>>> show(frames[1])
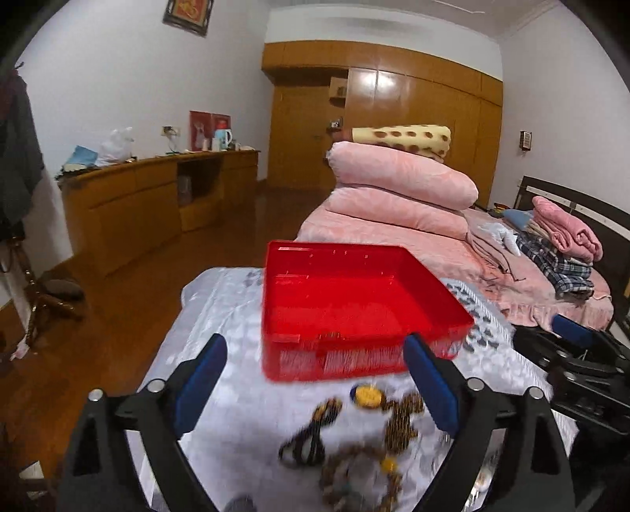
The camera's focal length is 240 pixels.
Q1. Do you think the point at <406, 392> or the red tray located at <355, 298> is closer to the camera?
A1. the point at <406, 392>

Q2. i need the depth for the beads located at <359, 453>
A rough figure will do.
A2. 165 mm

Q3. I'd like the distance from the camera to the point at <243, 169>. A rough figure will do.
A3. 2356 mm

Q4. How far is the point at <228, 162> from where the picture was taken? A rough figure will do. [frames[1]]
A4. 2034 mm

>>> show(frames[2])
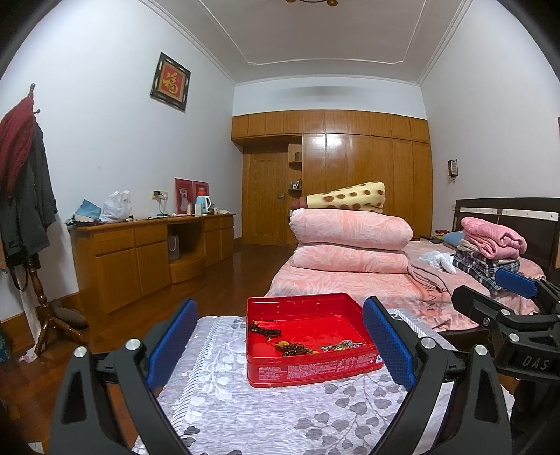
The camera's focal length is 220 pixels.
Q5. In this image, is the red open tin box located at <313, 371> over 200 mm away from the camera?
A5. yes

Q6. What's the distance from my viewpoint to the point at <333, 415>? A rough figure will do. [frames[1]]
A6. 197 mm

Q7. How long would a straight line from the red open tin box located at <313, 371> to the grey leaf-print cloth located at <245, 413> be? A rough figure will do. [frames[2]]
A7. 124 mm

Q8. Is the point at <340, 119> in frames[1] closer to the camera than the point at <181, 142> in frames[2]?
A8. no

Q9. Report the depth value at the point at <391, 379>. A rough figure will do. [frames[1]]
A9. 246 mm

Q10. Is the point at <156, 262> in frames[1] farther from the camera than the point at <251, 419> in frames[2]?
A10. yes

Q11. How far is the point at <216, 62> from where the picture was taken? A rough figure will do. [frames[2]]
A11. 2568 mm

